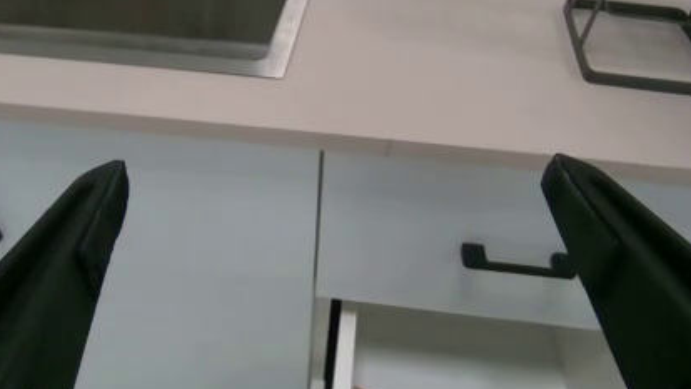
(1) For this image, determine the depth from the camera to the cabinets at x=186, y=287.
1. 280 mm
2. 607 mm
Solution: 2
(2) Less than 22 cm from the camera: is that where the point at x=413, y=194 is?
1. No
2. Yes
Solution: 1
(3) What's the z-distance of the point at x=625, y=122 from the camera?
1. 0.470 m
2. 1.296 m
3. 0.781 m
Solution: 1
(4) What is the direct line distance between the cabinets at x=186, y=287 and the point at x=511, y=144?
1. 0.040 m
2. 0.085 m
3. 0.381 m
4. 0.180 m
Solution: 3
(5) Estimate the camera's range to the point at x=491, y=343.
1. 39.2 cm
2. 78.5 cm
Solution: 2
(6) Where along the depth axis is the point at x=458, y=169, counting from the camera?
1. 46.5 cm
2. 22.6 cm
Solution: 1
